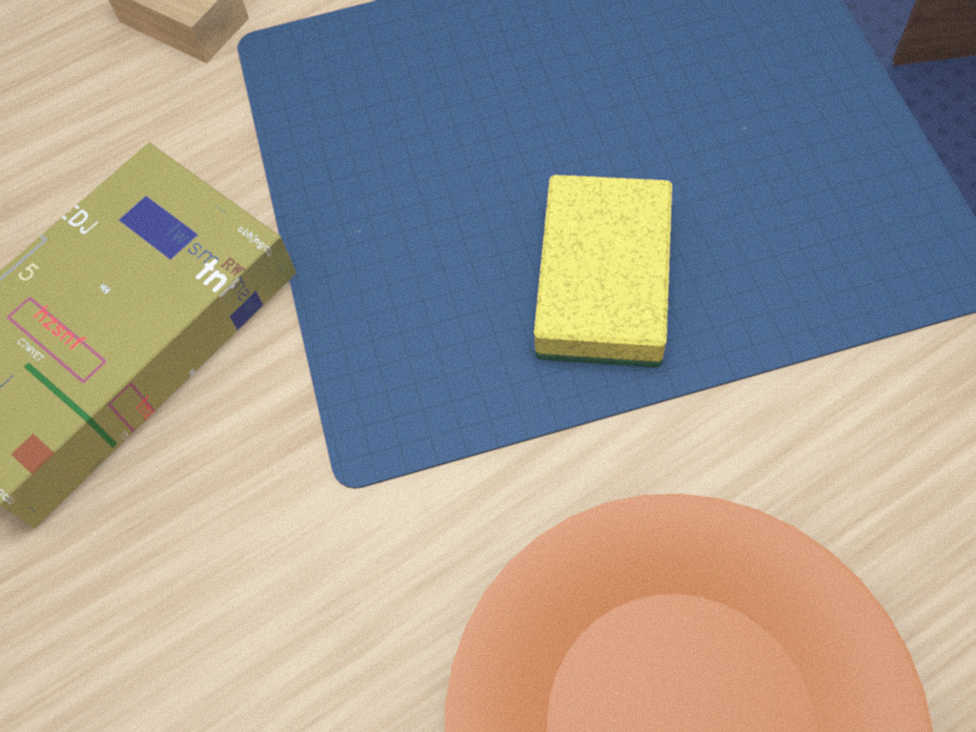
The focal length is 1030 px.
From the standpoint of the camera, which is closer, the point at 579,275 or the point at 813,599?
the point at 813,599

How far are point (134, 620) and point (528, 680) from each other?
0.596 ft

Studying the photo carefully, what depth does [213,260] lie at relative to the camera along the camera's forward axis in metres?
0.51

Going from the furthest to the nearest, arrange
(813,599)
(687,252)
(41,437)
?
(687,252) > (41,437) > (813,599)

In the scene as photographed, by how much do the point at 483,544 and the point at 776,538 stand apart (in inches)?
5.15

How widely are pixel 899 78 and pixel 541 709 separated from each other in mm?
1612

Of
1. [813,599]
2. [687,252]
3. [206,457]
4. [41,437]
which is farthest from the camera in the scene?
[687,252]

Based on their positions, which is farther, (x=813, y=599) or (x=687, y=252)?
(x=687, y=252)

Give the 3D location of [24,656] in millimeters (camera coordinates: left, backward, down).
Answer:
(209, -466, 131)

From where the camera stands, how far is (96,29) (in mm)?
641

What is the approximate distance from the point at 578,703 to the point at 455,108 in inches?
13.15

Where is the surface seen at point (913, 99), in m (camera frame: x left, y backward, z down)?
(-0.715, -1.733, -0.447)

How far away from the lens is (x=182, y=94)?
24.09 inches

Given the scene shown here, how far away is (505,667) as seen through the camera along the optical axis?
43.9 centimetres

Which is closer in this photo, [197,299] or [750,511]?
[750,511]

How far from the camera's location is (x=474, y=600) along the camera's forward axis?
1.524ft

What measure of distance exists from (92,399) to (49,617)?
10.1 cm

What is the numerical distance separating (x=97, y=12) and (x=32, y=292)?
232mm

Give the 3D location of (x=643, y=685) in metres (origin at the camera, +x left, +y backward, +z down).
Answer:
(-0.066, -0.439, 0.136)

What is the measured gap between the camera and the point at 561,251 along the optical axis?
512mm

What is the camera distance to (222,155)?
0.59m

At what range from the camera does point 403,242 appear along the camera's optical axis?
55.2 centimetres

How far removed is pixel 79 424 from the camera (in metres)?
0.47
